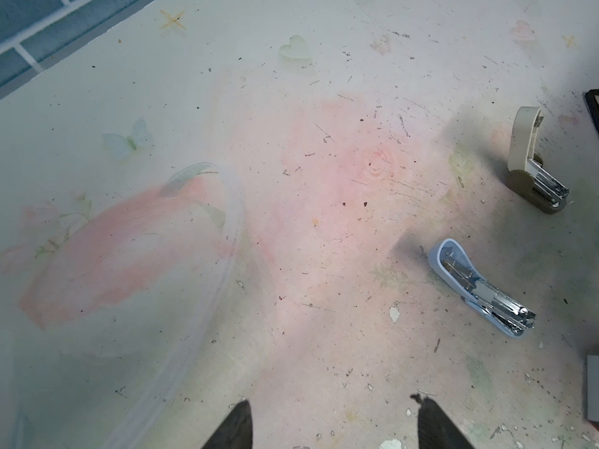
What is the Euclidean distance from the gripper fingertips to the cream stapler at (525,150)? Distance is 0.274m.
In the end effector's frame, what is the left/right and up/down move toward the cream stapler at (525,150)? The gripper should go 0.178m right and 0.049m up.
